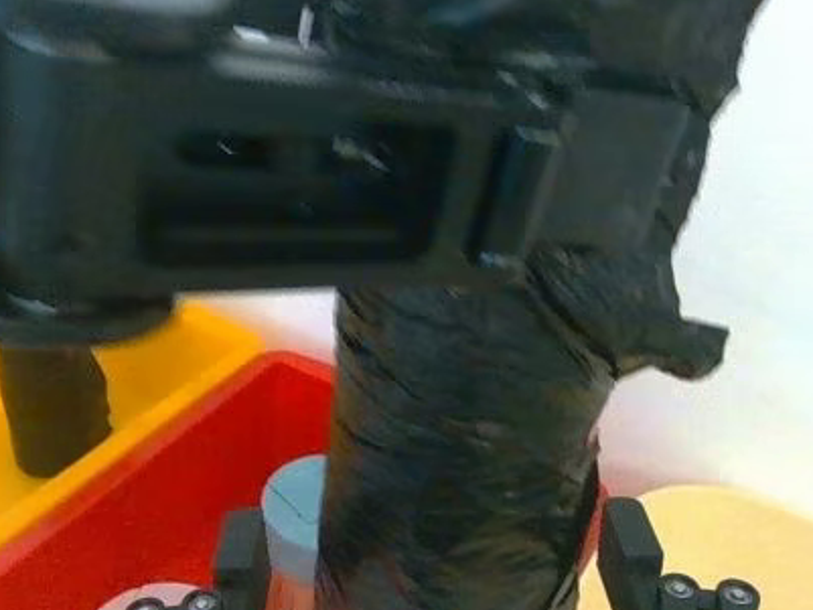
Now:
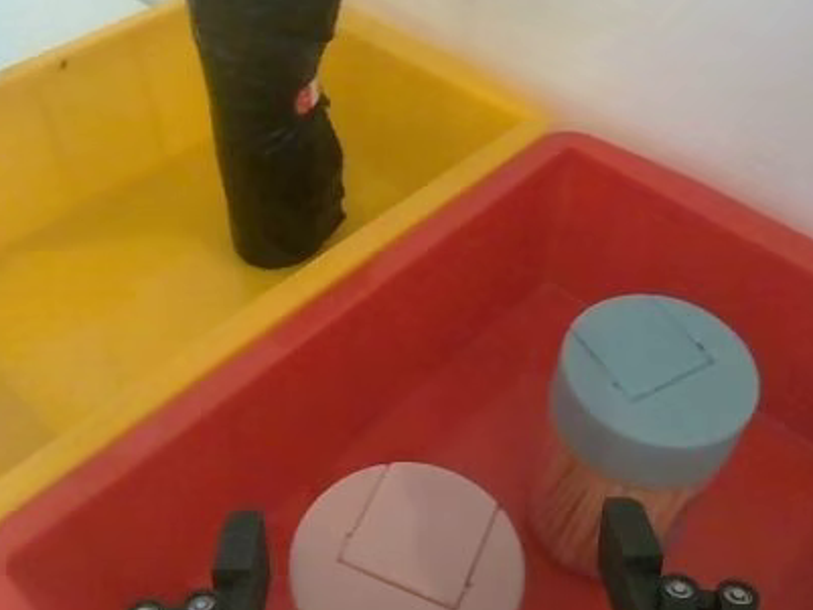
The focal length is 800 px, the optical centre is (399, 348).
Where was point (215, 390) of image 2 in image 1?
[6, 560]
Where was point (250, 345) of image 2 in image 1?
[33, 525]
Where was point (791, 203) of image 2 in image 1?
hidden
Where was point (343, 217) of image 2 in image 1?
[110, 430]
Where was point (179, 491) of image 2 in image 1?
out of view
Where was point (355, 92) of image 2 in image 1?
hidden
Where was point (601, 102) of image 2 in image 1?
[303, 329]
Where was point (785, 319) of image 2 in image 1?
hidden
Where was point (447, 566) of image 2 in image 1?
out of view
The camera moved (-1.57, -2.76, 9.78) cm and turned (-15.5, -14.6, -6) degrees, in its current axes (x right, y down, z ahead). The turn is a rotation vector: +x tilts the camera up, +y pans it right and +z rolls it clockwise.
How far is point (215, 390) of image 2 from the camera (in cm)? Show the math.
In image 1: (6, 560)
Lens distortion: small
Without the rotation = (6, 560) rotated by (15.5, 14.6, 6) degrees = (236, 303)
Disparity in y = 303 - 390 = -87 px
Pixels from centre = 303 - 348 = -45 px
Depth = (focal length * move down - pixels from centre * move ahead) / disparity = (800 * (-2.76) - (-45) * 9.78) / (-87) = (-2208 - (-440.1)) / (-87) = -1767.9 / (-87) = 20.3 cm
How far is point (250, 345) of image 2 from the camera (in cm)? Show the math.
In image 1: (33, 525)
Lens distortion: small
Without the rotation = (33, 525) rotated by (15.5, 14.6, 6) degrees = (259, 275)
Disparity in y = 275 - 345 = -70 px
Pixels from centre = 275 - 348 = -73 px
Depth = (focal length * move down - pixels from centre * move ahead) / disparity = (800 * (-2.76) - (-73) * 9.78) / (-70) = (-2208 - (-713.94)) / (-70) = -1494.06 / (-70) = 21.3 cm
